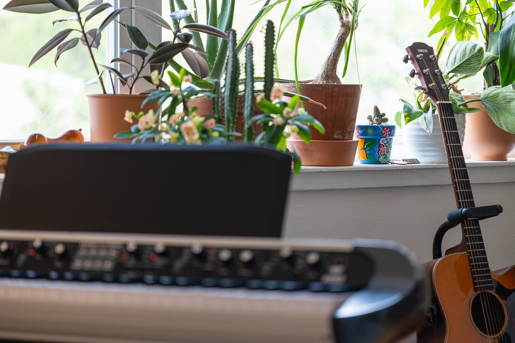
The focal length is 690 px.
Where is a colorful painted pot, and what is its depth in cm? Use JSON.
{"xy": [374, 143], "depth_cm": 171.8}
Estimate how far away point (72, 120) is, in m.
1.70
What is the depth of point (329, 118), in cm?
163.0
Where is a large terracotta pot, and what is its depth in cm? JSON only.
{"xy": [332, 123], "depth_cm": 163.4}
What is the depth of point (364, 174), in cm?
168.1
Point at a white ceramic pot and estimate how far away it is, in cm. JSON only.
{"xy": [428, 142], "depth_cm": 177.9}
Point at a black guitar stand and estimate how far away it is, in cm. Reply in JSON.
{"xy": [459, 220], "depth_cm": 158.3}
